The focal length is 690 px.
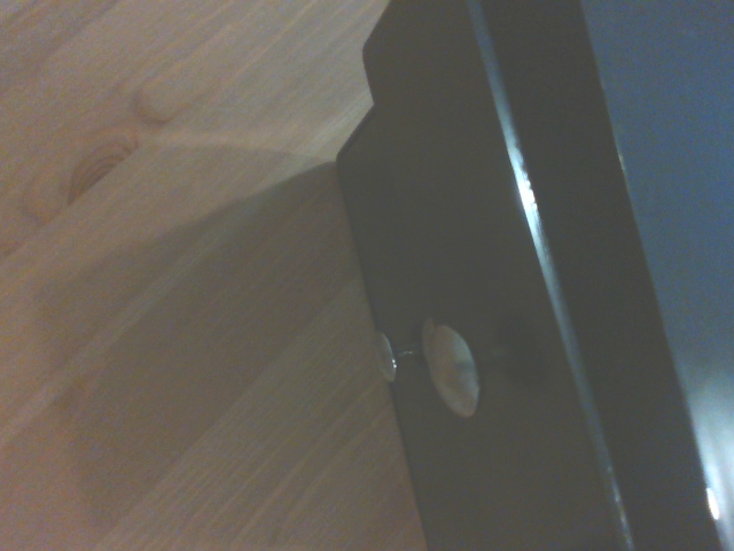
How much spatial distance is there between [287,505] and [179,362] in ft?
0.216

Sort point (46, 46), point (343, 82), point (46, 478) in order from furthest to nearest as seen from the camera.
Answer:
point (343, 82)
point (46, 46)
point (46, 478)

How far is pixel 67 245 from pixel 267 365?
0.274 feet

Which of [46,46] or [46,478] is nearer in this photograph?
[46,478]

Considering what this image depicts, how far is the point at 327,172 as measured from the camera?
0.278 m

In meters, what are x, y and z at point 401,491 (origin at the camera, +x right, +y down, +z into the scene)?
(0.015, 0.080, 0.268)

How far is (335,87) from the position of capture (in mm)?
284

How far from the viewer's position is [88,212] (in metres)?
0.252

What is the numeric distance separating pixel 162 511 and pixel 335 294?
100 millimetres

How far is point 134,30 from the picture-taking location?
0.873 feet

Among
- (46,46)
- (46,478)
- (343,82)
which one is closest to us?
(46,478)

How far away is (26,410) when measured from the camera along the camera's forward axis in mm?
238

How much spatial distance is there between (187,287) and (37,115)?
0.082 m

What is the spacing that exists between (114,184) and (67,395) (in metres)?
0.077

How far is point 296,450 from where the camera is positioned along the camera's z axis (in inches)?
10.22

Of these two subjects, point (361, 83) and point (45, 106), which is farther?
point (361, 83)

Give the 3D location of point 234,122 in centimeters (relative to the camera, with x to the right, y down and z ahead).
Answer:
(-5.0, -6.3, 27.1)

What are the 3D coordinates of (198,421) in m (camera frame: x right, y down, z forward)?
(-0.060, 0.050, 0.252)

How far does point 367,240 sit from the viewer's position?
253 millimetres

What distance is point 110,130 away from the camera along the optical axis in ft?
0.848

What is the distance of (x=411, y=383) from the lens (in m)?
0.233

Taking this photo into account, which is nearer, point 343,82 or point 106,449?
point 106,449

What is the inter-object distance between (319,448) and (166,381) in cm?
6.1
